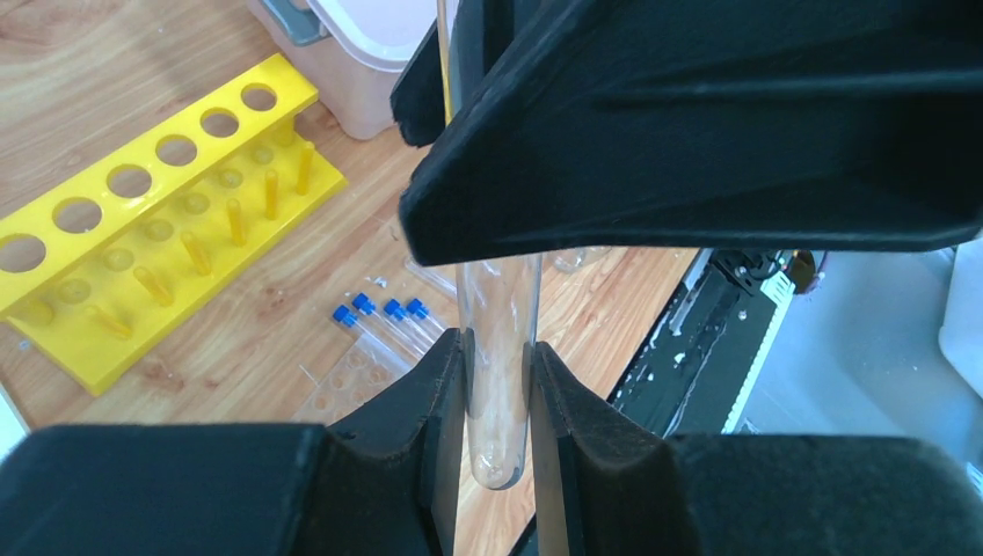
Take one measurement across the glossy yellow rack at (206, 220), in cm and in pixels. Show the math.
Physical span ≈ 24.1 cm
Opposite edges: (21, 332), (310, 85)
Span in pixels = √((310 − 21)² + (332 − 85)²) = 380 px
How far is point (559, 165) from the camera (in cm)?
6.7
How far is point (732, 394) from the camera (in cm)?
52.9
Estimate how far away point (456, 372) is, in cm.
11.8
